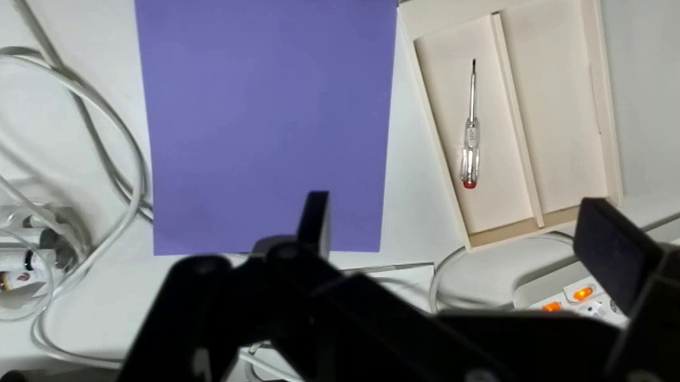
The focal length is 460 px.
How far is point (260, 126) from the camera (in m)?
0.498
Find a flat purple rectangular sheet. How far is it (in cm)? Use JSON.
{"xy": [267, 95], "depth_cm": 48.6}
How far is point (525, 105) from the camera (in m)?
0.493
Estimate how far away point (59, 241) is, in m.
0.510
